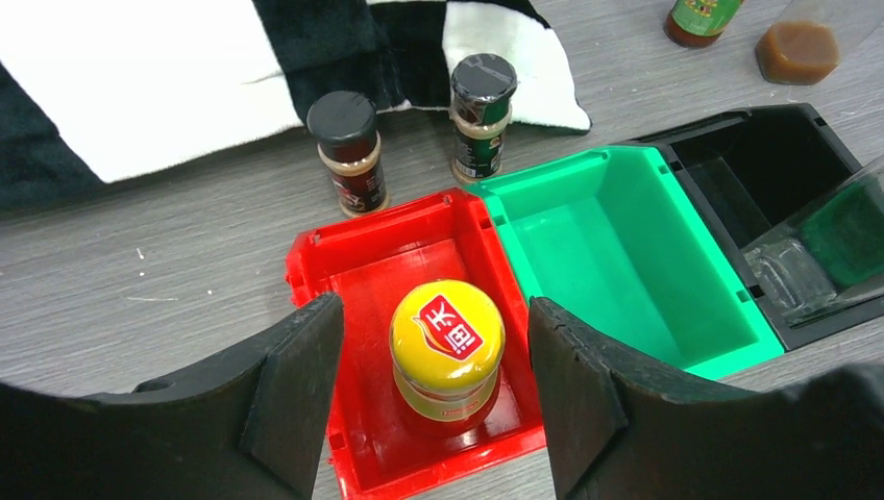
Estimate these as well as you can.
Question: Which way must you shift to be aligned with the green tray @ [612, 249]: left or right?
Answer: Easy: right.

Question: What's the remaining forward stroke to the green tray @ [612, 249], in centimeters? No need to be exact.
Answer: 14 cm.

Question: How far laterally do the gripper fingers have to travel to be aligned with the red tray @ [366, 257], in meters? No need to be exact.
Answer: Maybe 0.05 m left.

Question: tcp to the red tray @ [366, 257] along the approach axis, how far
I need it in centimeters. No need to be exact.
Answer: Approximately 13 cm.

